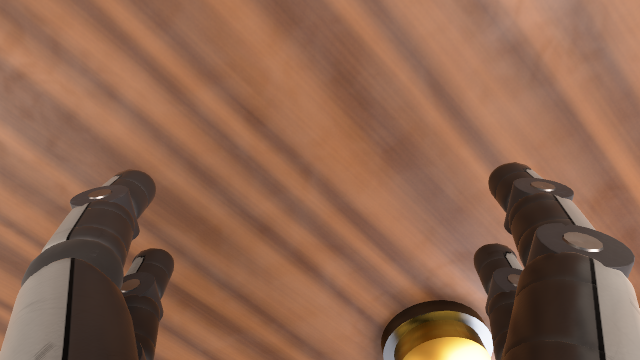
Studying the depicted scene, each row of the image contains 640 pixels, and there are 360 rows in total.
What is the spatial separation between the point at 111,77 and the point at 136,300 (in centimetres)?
19.8

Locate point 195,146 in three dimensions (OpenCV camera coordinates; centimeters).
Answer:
(-10.0, -2.7, 25.9)

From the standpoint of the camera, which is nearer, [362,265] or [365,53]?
[365,53]

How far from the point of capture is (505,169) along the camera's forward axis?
119 millimetres

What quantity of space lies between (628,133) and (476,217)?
0.424 feet

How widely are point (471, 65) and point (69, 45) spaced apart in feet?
0.95

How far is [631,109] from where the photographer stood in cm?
24.5

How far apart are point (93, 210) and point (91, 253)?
0.074 feet

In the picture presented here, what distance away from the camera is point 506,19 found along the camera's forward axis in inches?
8.75

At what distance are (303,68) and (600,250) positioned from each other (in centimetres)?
20.6

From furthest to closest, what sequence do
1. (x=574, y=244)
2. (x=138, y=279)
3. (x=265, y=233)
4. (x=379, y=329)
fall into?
(x=379, y=329) > (x=265, y=233) > (x=138, y=279) > (x=574, y=244)

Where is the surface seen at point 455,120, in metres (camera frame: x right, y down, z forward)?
(0.105, -0.046, 0.249)

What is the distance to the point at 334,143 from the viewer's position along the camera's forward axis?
257 mm

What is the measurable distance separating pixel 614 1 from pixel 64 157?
0.42 m

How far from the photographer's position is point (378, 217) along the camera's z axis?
0.28m

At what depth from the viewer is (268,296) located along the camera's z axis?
1.039 ft

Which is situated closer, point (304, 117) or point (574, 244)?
point (574, 244)

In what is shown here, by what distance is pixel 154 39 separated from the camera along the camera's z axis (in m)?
0.23

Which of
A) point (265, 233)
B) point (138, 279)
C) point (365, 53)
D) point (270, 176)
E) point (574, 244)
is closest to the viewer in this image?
point (574, 244)

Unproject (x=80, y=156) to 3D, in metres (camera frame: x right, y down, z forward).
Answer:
(-0.196, -0.019, 0.263)

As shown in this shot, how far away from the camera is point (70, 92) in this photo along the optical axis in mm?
243

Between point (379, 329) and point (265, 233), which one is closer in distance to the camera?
point (265, 233)

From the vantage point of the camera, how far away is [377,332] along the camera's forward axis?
334 millimetres
